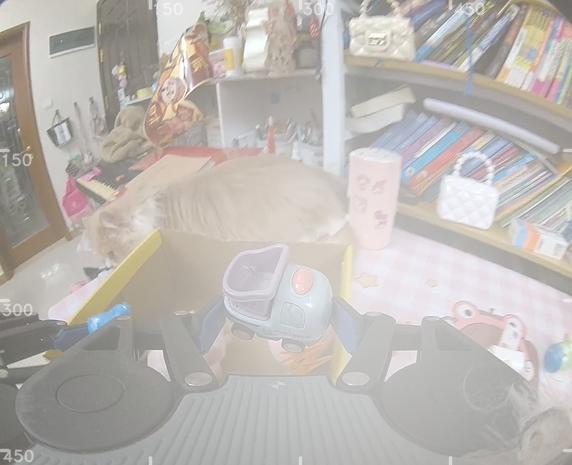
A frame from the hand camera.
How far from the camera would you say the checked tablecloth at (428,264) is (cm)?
40.3
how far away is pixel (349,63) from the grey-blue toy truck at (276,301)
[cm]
49.6
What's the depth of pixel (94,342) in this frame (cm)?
6.5
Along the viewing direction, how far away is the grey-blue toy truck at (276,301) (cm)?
11.5
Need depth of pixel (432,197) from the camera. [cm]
50.0
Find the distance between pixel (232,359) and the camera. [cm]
28.3
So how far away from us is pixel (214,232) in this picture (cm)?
42.2
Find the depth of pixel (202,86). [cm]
75.0
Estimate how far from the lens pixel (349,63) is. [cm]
42.2
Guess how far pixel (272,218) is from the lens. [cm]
42.3
